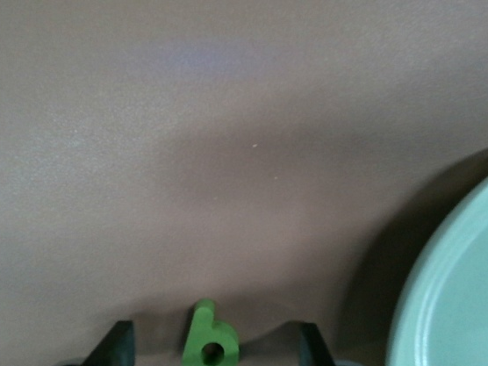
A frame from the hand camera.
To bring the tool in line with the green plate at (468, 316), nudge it right.
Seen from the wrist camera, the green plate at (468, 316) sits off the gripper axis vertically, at 0.016 m up.
